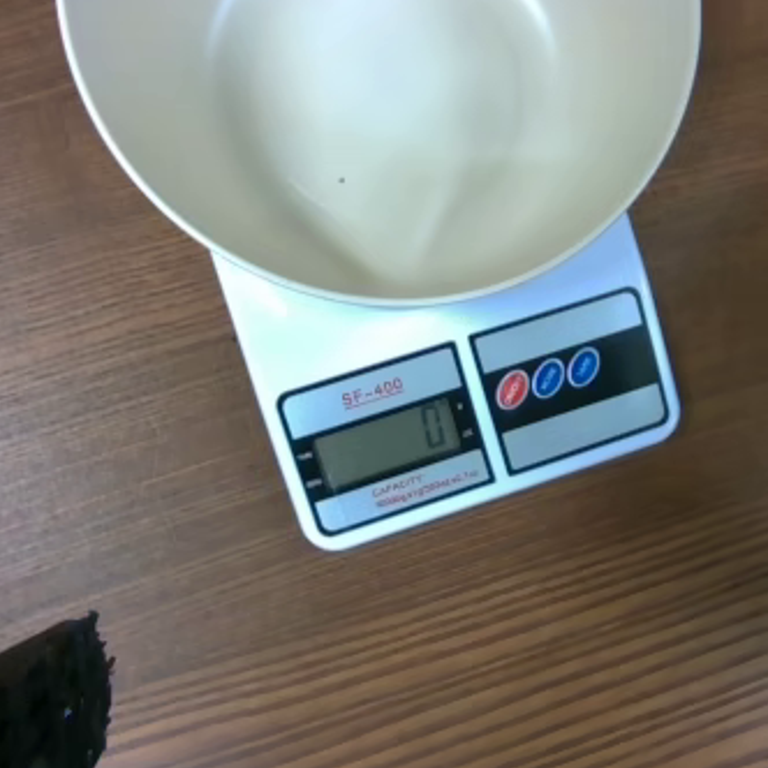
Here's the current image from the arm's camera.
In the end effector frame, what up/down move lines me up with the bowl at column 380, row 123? 1.8in up
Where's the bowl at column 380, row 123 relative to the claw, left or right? left
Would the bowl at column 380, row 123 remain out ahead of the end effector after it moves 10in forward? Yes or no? no
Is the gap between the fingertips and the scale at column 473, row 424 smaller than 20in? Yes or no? yes
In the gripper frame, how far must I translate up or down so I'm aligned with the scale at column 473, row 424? 2.3in down
